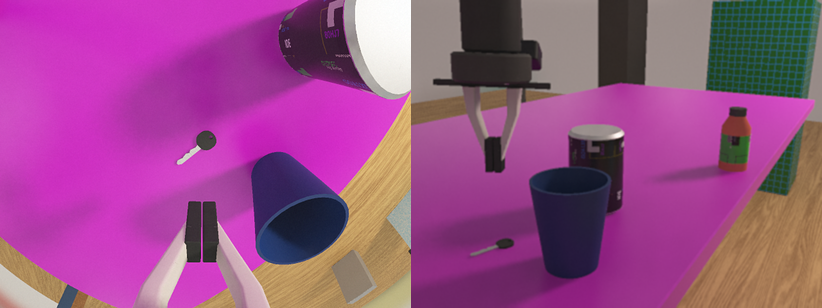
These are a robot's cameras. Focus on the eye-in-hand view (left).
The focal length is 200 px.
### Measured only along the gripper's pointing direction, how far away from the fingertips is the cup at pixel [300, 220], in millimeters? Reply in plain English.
The fingertips would come level with the cup at pixel [300, 220] after a forward move of 41 millimeters.

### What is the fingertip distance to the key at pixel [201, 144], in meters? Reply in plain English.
The straight-line distance between the gripper tips and the key at pixel [201, 144] is 0.091 meters.

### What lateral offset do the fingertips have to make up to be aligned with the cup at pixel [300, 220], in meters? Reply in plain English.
The off-center distance of the cup at pixel [300, 220] from the gripper centerline is 0.100 meters right.

